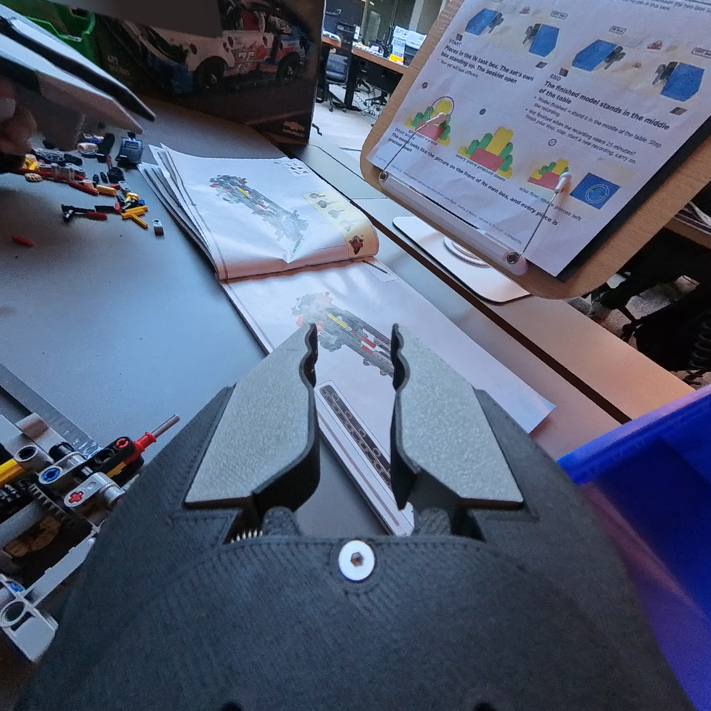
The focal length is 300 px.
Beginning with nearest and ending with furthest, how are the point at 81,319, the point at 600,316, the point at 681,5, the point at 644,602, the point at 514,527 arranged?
the point at 514,527 → the point at 644,602 → the point at 81,319 → the point at 681,5 → the point at 600,316

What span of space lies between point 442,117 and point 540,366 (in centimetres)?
30.8

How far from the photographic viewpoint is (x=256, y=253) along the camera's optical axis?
292 mm

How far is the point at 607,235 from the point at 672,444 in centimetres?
20.3

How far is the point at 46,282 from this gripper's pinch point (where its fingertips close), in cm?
25.0

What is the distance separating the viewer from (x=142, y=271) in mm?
262

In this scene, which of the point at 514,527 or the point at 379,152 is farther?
the point at 379,152

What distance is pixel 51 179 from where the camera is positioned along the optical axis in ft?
1.05

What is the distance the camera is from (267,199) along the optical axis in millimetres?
375

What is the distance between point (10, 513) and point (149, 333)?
0.13 metres

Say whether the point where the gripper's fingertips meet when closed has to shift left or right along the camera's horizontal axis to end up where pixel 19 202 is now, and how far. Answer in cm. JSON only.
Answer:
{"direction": "left", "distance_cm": 31.7}

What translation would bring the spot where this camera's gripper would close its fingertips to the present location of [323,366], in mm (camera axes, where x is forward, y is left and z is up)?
(82, 25, -23)

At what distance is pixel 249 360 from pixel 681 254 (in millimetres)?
1611

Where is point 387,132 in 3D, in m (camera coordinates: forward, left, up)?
(0.388, -0.042, 0.290)

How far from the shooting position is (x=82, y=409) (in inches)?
6.80

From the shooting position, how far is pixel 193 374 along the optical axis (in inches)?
8.09

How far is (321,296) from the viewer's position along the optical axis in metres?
0.29

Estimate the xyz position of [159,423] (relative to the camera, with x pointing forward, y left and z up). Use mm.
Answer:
(178, 117, -40)

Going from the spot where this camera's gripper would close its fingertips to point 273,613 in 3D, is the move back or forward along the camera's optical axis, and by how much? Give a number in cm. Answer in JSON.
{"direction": "back", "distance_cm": 10.9}

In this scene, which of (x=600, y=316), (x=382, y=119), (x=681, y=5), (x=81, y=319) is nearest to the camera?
(x=81, y=319)

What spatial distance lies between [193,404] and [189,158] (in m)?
0.36

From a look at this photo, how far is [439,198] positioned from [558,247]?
138 millimetres

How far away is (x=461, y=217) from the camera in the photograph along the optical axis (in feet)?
1.10

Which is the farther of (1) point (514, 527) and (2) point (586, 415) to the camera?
(2) point (586, 415)

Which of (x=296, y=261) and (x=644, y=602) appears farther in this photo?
(x=296, y=261)

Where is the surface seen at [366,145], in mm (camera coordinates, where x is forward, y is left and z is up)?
(405, -15, 285)

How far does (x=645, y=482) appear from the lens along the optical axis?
242 millimetres
